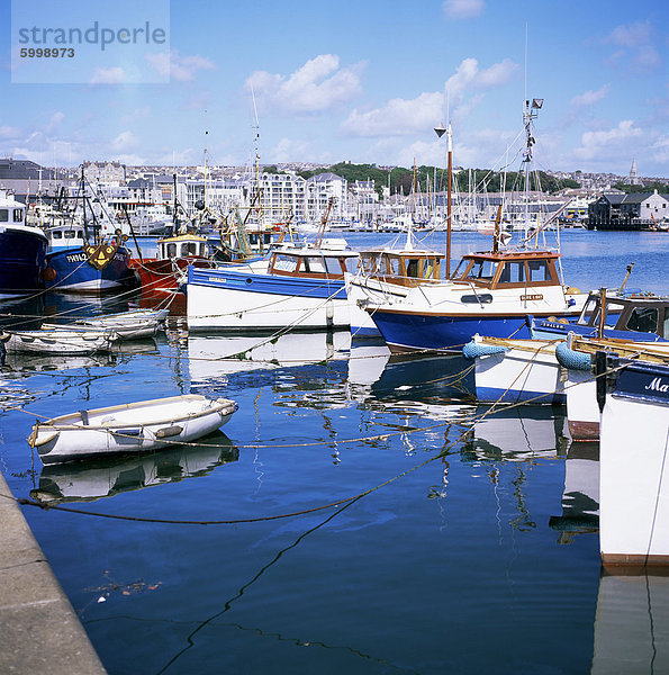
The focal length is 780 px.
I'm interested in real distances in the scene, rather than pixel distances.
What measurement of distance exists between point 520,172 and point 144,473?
53.5 feet

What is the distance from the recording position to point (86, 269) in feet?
131

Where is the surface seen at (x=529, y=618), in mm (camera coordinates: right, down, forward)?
(1853, 2673, 7445)

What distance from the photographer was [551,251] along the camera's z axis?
2058 cm

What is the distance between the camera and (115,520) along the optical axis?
10016 millimetres

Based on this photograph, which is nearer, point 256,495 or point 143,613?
point 143,613

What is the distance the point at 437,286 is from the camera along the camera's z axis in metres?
21.1

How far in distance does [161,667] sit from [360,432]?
314 inches

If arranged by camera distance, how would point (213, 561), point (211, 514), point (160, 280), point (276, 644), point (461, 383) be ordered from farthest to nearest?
point (160, 280), point (461, 383), point (211, 514), point (213, 561), point (276, 644)

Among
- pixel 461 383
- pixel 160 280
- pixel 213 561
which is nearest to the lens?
pixel 213 561

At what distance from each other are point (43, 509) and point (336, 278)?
1762 cm

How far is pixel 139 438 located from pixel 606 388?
7322 millimetres

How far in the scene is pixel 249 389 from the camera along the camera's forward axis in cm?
1798

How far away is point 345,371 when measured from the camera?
2036cm

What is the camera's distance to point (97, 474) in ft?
39.0

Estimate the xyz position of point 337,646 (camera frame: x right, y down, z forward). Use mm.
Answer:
(30, 2755, 6977)

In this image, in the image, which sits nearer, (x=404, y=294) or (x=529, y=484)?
(x=529, y=484)

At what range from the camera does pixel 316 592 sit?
797 centimetres

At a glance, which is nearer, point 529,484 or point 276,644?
point 276,644

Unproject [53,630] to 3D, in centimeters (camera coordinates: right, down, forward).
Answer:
(-205, 214, 571)

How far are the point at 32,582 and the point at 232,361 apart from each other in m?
15.3

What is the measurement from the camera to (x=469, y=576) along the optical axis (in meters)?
8.33

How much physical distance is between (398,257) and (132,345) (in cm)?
869
